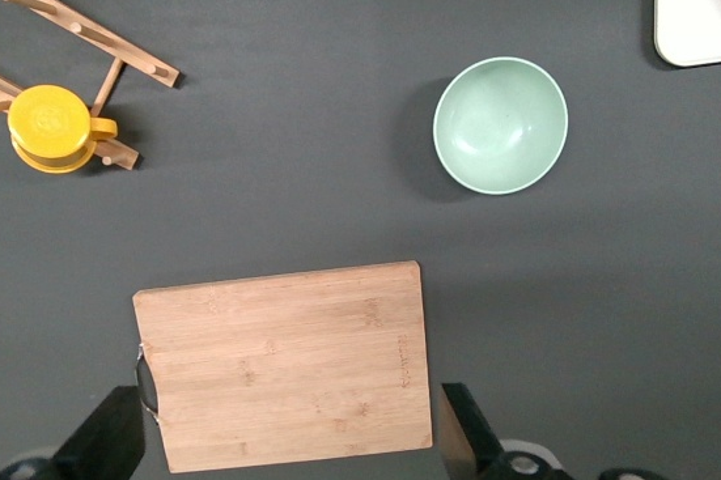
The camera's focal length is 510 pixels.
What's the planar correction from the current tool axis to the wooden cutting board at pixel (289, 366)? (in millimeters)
left: 31 / down: 143
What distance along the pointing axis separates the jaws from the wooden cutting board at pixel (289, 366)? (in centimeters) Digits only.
42.4
